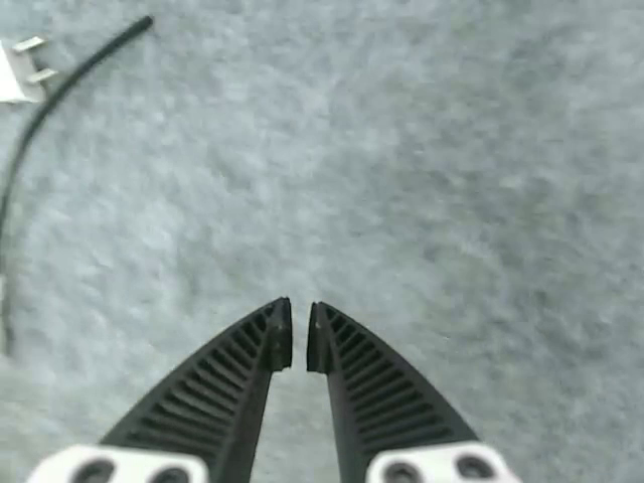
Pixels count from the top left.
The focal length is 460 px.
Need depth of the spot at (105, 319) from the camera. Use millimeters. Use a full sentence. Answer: The range from the camera to the spot at (105, 319) is 204 millimeters.
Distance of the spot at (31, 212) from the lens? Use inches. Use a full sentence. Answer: The spot at (31, 212) has a depth from the camera of 8.1 inches.
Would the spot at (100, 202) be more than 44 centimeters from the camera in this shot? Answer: no
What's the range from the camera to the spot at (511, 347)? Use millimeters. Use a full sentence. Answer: The distance between the lens and the spot at (511, 347) is 188 millimeters.
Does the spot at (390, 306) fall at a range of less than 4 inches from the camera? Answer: no
